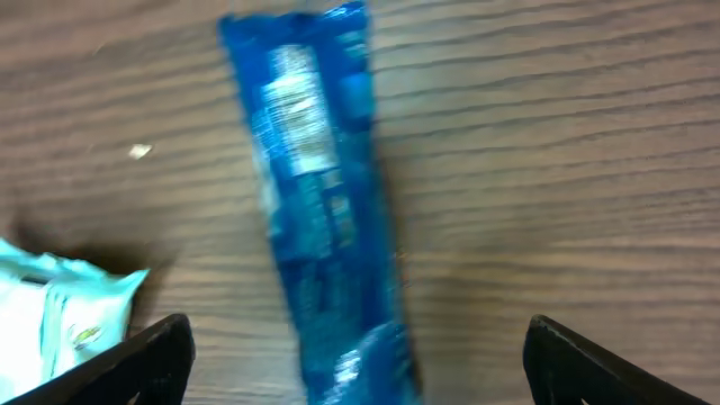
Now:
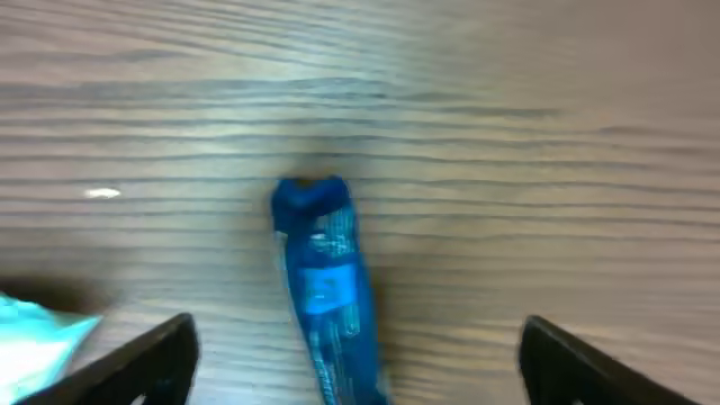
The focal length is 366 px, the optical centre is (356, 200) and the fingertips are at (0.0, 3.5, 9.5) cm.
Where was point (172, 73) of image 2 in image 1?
[183, 16]
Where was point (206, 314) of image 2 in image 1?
[253, 267]
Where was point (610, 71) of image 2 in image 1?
out of view
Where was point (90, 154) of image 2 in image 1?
[120, 115]
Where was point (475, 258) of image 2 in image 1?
[548, 167]
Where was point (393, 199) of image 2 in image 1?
[438, 112]
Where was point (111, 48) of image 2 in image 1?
[123, 4]
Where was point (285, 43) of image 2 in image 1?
out of view
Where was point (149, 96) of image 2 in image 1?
[165, 44]
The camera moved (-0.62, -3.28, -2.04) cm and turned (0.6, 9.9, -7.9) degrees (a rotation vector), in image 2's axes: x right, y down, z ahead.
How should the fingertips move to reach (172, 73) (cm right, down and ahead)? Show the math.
In image 1: (183, 16)
Lens distortion: small
Without the rotation = (183, 16) rotated by (-0.6, -9.9, 7.9) degrees = (130, -26)
Shift in y = -26 − 73 = -99 px
Pixels from centre = -26 − 200 = -226 px
Depth = (focal length × move down − pixels from centre × move ahead) ÷ shift = (366 × (-3.28) − (-226) × (-2.04)) ÷ (-99) = (-1200.48 − 461.04) ÷ (-99) = -1661.52 ÷ (-99) = 16.8 cm
Right of the camera = (x − centre x) × depth ÷ focal length = (172 − 356) × 16.8 ÷ 366 = -8.4 cm
Down from the camera = (y − centre y) × depth ÷ focal length = (73 − 200) × 16.8 ÷ 366 = -5.8 cm
From the fingertips = (right, down, depth) − fingertips = (-8.4, -5.8, 16.8) − (0.0, 3.5, 9.5) = (-8.4, -9.3, 7.3) cm
Is that point where the fingertips would close? no
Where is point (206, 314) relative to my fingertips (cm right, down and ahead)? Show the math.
In image 1: (253, 267)
Lens distortion: small
Without the rotation = (253, 267) rotated by (-0.6, -9.9, 7.9) degrees = (171, 255)
Shift in y = 255 − 314 = -59 px
Pixels from centre = 255 − 200 = 55 px
Depth = (focal length × move down − pixels from centre × move ahead) ÷ shift = (366 × (-3.28) − 55 × (-2.04)) ÷ (-59) = (-1200.48 − (-112.2)) ÷ (-59) = -1088.28 ÷ (-59) = 18.4 cm
Right of the camera = (x − centre x) × depth ÷ focal length = (206 − 356) × 18.4 ÷ 366 = -7.5 cm
Down from the camera = (y − centre y) × depth ÷ focal length = (314 − 200) × 18.4 ÷ 366 = 5.7 cm
From the fingertips = (right, down, depth) − fingertips = (-7.5, 5.7, 18.4) − (0.0, 3.5, 9.5) = (-7.5, 2.2, 8.9) cm
Is that point where the fingertips would close? no
